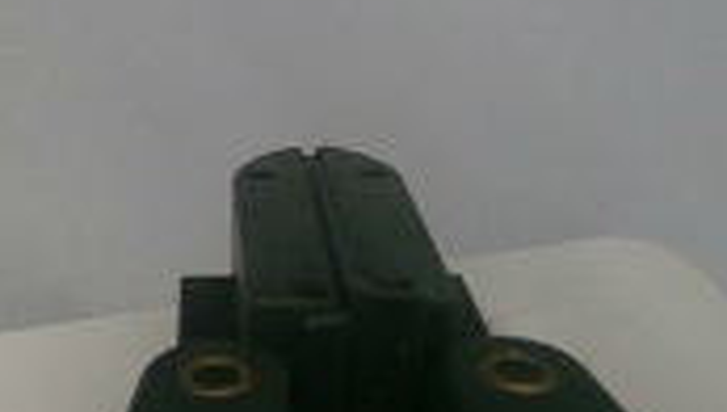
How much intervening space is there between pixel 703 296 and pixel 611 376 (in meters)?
0.02

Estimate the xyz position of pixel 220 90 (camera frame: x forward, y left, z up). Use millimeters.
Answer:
(185, 30, 24)

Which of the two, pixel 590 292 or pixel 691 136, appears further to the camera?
pixel 691 136

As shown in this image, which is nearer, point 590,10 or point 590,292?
point 590,292

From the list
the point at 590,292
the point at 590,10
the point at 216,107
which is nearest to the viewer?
the point at 590,292

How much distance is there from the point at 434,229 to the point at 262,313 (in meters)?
0.10

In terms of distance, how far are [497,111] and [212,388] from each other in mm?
132

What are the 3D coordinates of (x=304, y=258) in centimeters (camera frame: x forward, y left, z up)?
(8.1, 0.5, -0.5)

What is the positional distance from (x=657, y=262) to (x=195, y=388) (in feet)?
0.30

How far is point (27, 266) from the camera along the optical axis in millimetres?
163

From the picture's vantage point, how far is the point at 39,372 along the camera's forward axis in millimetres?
123

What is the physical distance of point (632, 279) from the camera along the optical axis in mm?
139

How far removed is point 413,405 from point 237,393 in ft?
0.05

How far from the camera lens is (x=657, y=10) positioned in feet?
0.68

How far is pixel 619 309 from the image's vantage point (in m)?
0.14

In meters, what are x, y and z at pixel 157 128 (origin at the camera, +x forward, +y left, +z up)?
(0.180, 0.042, 0.016)

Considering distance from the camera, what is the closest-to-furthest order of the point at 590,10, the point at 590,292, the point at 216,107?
the point at 590,292 < the point at 216,107 < the point at 590,10

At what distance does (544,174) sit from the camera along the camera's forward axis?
185mm

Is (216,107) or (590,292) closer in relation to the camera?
(590,292)

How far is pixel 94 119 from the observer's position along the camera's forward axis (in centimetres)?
17.8

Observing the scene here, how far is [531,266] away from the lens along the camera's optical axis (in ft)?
0.45

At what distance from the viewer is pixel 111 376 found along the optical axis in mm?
124

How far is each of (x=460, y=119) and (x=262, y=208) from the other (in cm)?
10.5
